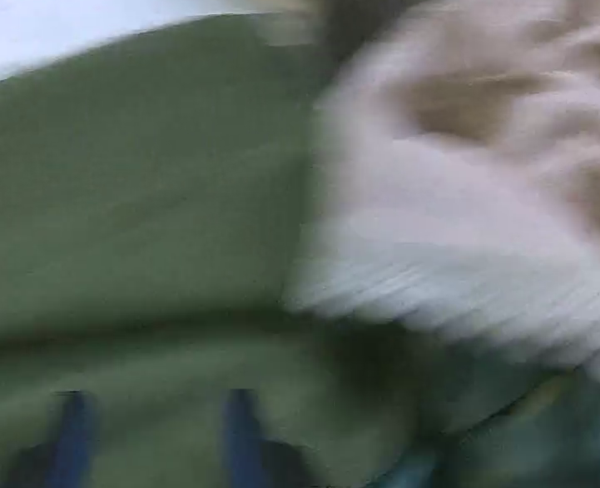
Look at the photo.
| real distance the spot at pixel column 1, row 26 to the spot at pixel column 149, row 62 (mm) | 83 |
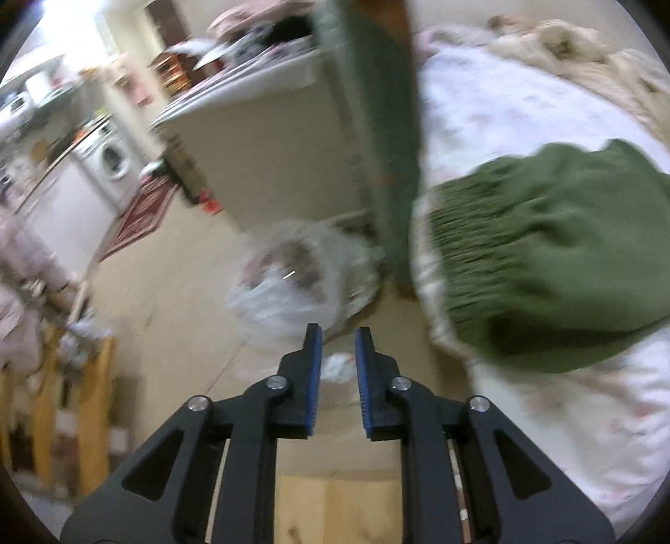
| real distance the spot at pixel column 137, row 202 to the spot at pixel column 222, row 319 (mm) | 1711 |
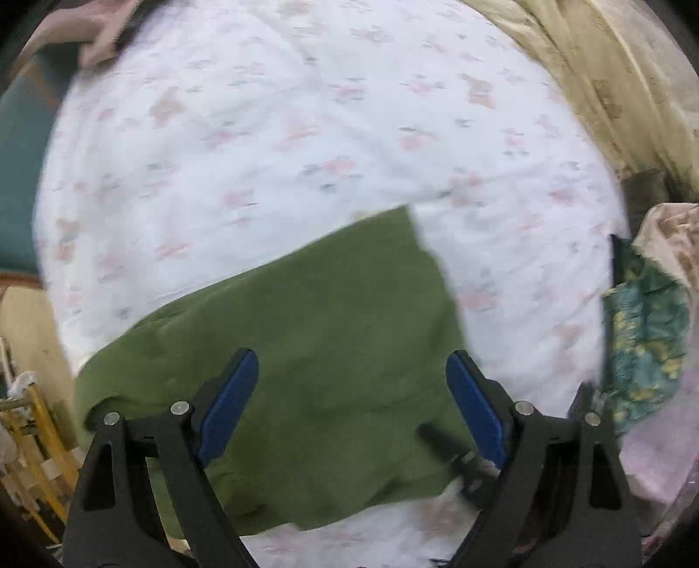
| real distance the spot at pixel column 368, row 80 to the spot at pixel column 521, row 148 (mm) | 207 |
